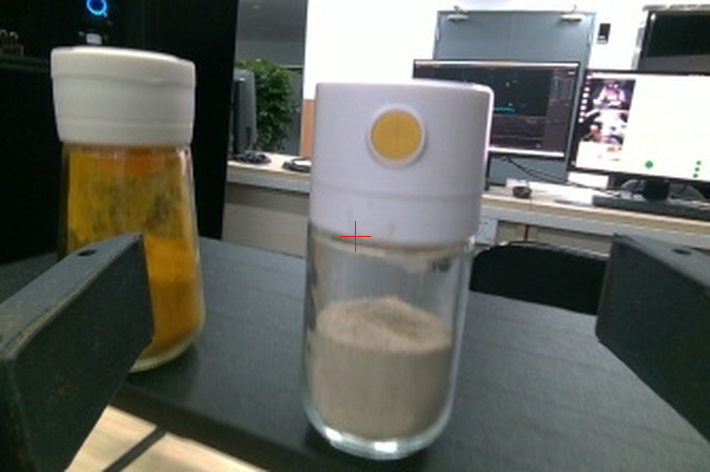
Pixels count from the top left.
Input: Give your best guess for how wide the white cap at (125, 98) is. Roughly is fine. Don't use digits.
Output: Forty-one millimetres.
